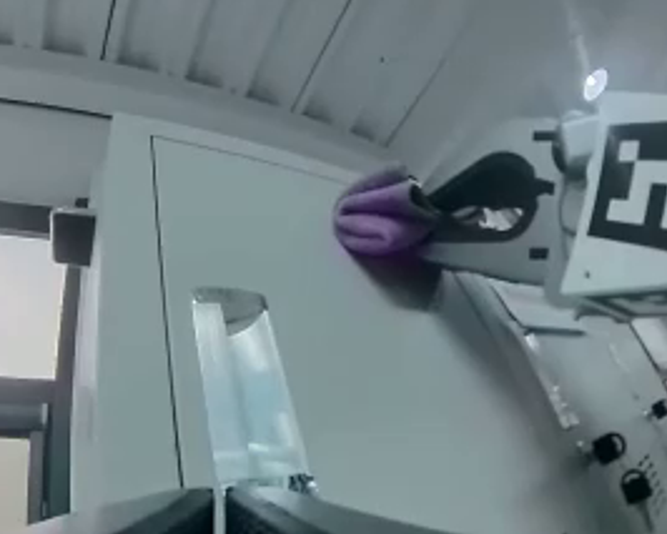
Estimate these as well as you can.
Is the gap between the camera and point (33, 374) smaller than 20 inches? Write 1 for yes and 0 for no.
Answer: 0
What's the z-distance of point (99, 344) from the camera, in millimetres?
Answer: 129
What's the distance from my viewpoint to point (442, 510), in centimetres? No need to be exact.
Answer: 17
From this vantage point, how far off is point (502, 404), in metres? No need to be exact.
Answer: 0.26
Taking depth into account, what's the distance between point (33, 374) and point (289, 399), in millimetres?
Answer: 902
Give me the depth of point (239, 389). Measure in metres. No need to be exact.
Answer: 0.15
